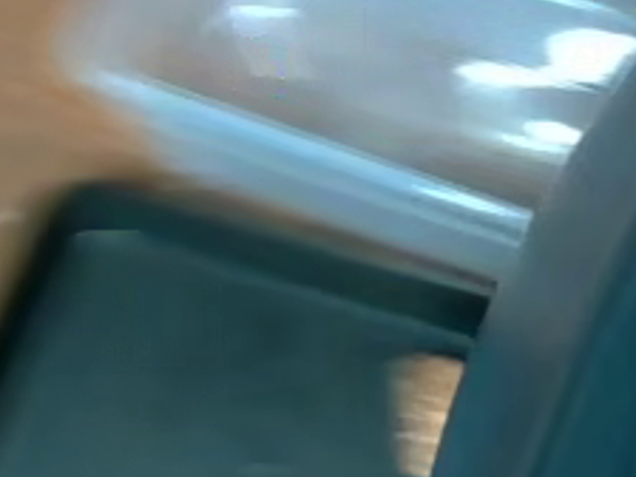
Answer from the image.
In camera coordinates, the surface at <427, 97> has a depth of 474 mm.
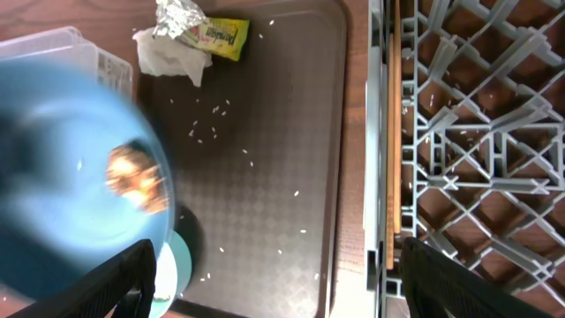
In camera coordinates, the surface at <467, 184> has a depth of 270 mm.
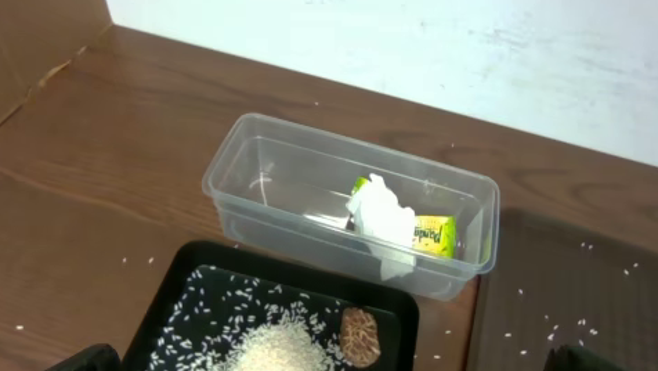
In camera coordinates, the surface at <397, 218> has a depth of 543 mm.
